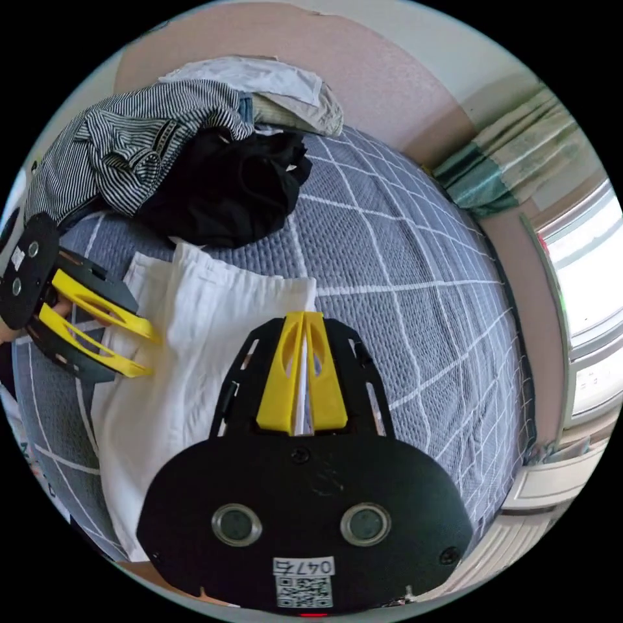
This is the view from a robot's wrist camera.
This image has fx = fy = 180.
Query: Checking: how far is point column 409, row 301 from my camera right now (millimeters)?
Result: around 358 mm
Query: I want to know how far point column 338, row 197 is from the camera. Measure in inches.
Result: around 14.6 in
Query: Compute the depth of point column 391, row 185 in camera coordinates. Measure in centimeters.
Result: around 52.6 cm
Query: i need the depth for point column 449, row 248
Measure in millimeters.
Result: around 562 mm
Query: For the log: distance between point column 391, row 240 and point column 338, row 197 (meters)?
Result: around 0.163 m
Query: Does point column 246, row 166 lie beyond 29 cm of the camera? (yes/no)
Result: no
